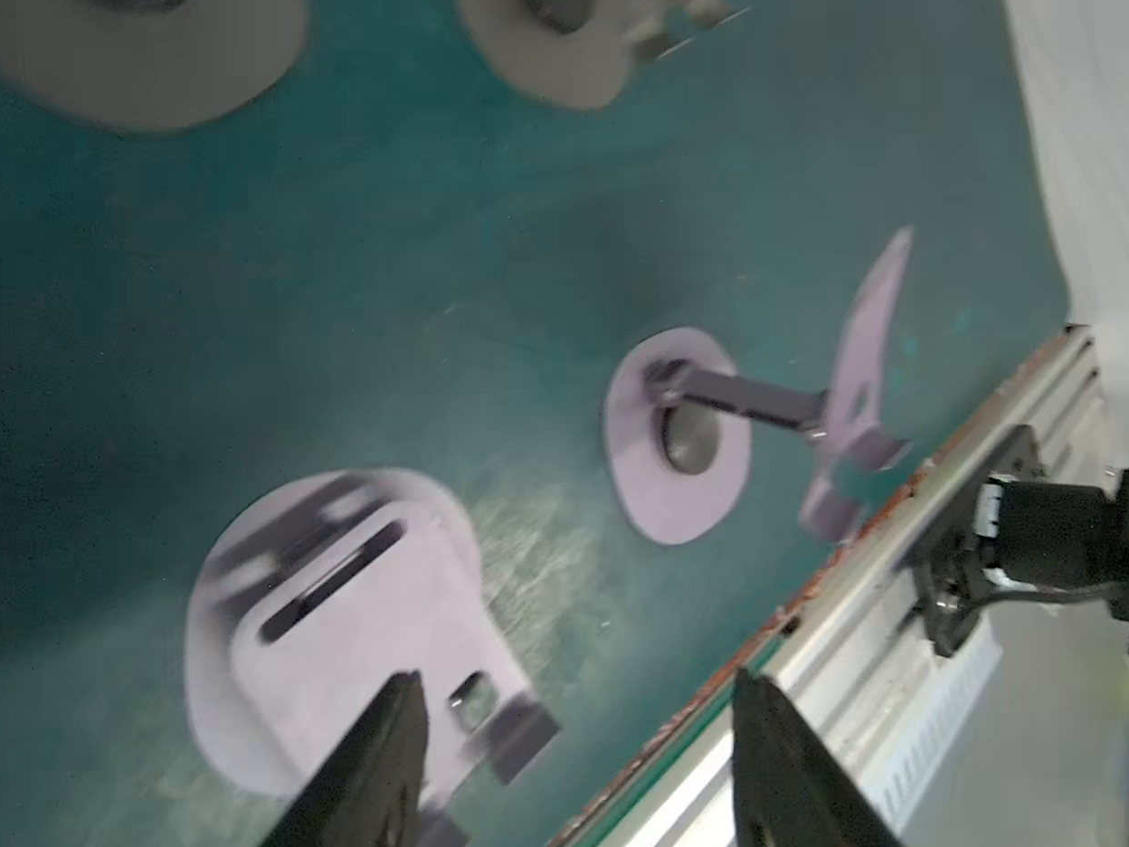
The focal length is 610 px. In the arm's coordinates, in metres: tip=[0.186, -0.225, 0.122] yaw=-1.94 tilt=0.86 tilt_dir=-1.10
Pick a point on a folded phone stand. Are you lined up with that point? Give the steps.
Folded phone stand: pixel (346, 595)
Where the gripper would land, going straight down: (383, 603)
Offset right in the image ≈ -0.010 m
Offset up in the image ≈ 0.004 m
Image right, in the arm's axes = (cos(yaw), sin(yaw)) = (cos(-1.94), sin(-1.94)) = (-0.361, -0.933)
Image up, in the arm's axes = (-sin(yaw), cos(yaw)) = (0.933, -0.361)
Move = offset right · image right + offset up · image up = -0.010 · (-0.361, -0.933) + 0.004 · (0.933, -0.361) = (0.007, 0.008) m
Goal = tip + move = (0.186, -0.225) + (0.007, 0.008) = (0.193, -0.217) m
Distance to move = √(0.007² + 0.008²) = 0.011 m
Lined up (within 0.02 m)? 0.011 < 0.02, so yes
